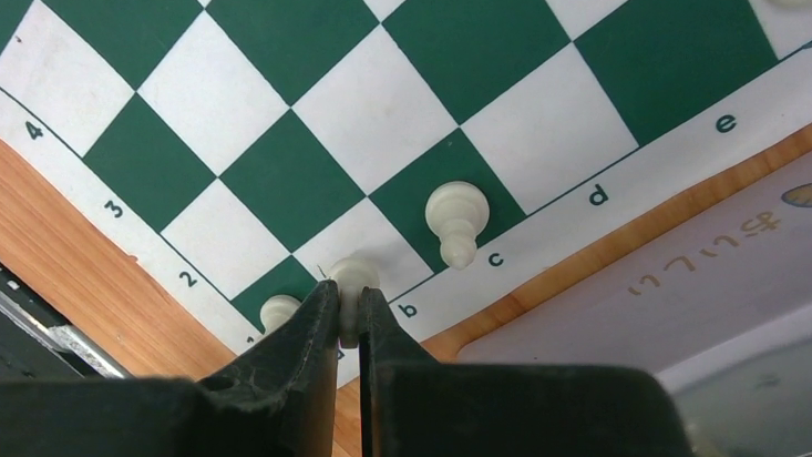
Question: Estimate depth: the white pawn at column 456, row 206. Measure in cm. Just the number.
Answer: 14.6

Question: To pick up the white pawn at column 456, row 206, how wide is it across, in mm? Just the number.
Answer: 18

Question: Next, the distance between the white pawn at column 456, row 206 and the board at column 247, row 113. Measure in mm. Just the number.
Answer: 72

